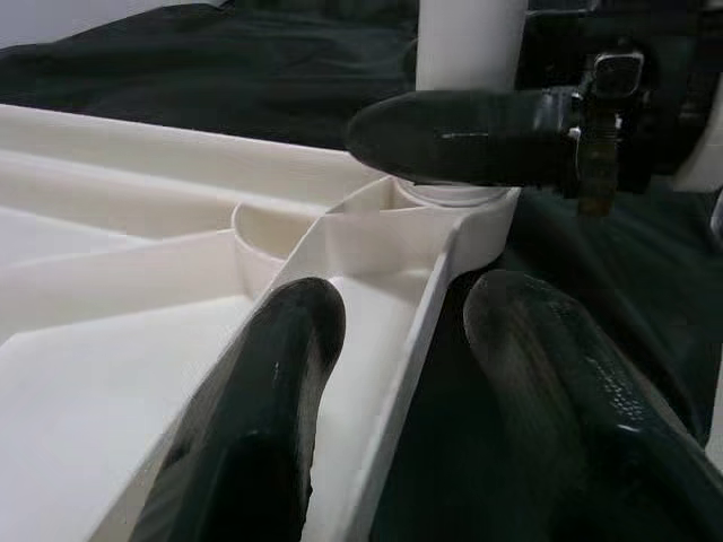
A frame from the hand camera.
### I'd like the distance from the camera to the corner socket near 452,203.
17.2 cm.

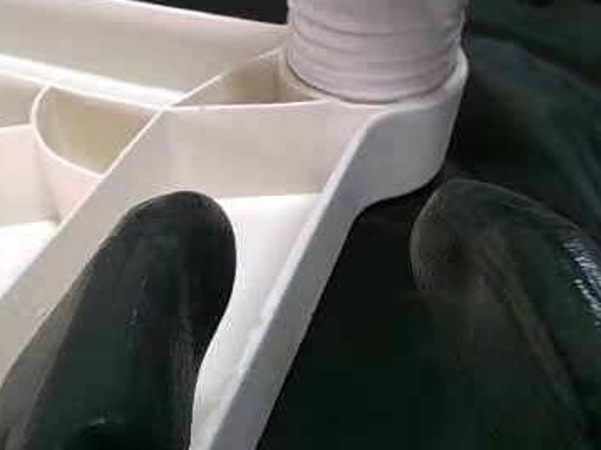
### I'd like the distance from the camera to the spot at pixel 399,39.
17.1 cm.

